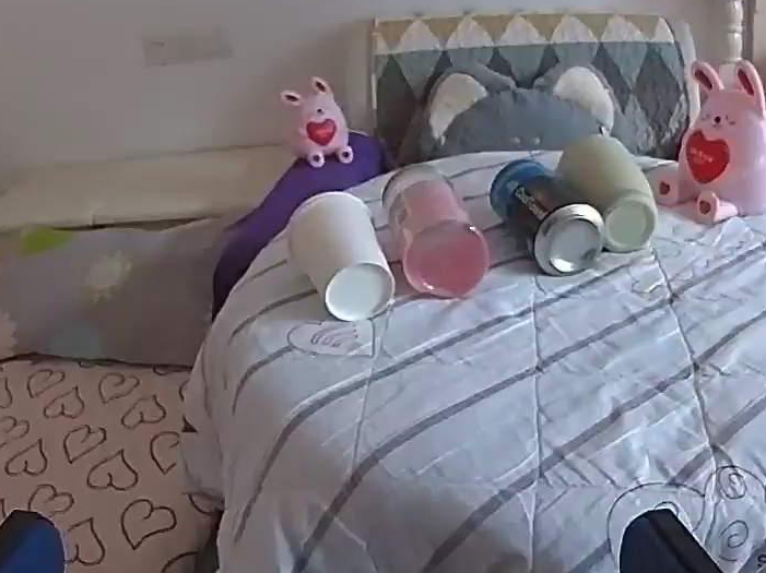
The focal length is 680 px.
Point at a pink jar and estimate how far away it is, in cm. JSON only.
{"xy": [446, 261], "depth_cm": 49.7}
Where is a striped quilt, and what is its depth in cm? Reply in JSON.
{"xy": [434, 478], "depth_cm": 36.1}
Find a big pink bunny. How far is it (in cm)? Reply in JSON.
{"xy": [731, 163], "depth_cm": 54.9}
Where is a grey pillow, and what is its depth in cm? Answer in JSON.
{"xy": [106, 296], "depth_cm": 126.6}
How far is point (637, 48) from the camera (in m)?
1.201
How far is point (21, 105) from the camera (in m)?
1.808
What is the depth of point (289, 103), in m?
1.206
